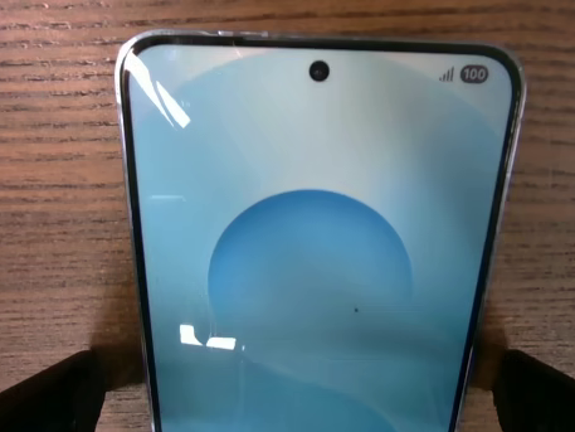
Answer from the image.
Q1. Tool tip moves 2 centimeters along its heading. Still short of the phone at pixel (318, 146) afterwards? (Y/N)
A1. N

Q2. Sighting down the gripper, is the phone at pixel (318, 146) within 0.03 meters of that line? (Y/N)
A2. N

